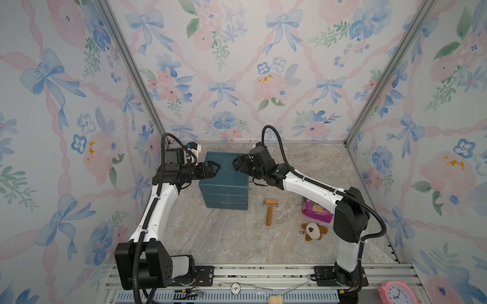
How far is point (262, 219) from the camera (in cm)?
91.4
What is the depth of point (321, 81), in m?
0.97
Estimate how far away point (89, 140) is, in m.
0.64
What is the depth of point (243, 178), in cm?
75.8
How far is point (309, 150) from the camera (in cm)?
119.9
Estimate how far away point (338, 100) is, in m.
1.05
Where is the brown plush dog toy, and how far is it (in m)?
(313, 231), 0.842 m
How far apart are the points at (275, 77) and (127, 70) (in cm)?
69.7
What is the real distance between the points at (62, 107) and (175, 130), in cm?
66.3
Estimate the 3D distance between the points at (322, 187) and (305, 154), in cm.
66.4
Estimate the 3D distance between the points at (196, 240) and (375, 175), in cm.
97.1
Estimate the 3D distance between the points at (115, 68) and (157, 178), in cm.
57.1
